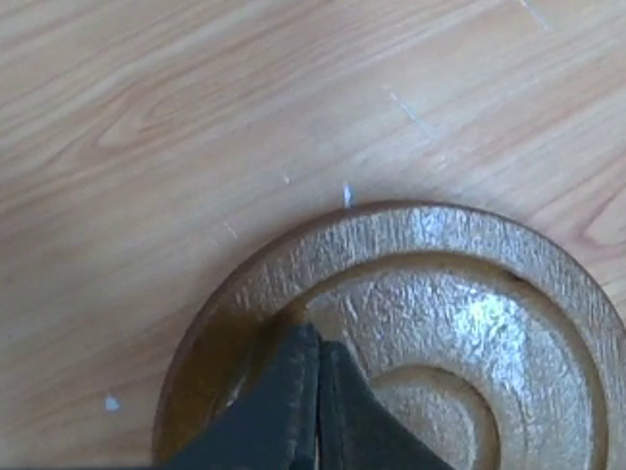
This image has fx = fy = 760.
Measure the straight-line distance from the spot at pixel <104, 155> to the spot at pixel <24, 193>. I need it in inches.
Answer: 0.7 in
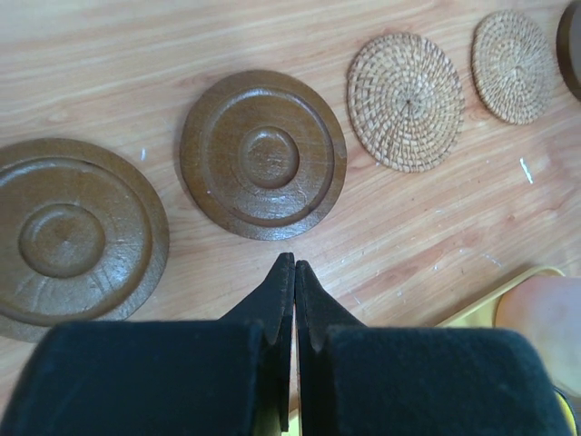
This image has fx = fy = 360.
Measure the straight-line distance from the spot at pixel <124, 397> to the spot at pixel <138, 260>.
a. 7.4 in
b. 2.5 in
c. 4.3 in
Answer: a. 7.4 in
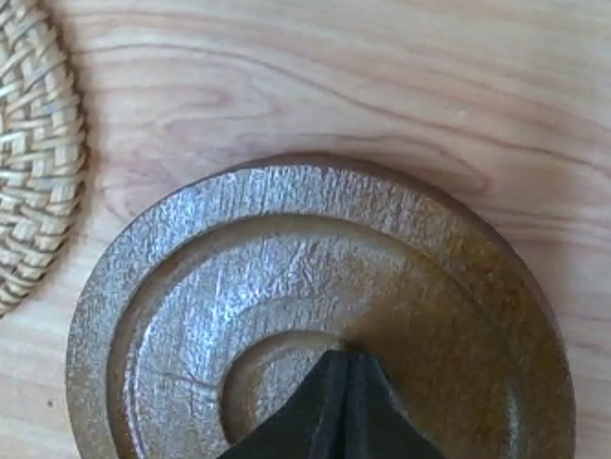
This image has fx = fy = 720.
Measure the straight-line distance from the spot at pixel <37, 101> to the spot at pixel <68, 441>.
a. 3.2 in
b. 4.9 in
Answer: a. 3.2 in
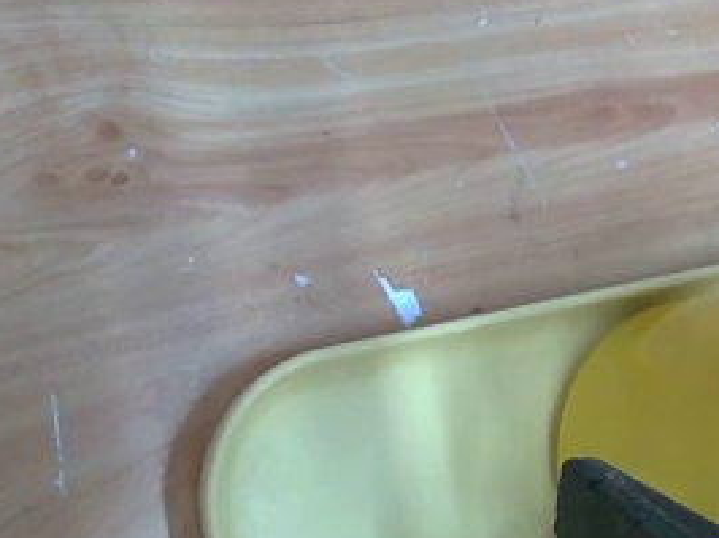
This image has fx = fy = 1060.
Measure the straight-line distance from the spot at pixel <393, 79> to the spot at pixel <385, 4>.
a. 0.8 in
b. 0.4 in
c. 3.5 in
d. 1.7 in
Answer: a. 0.8 in
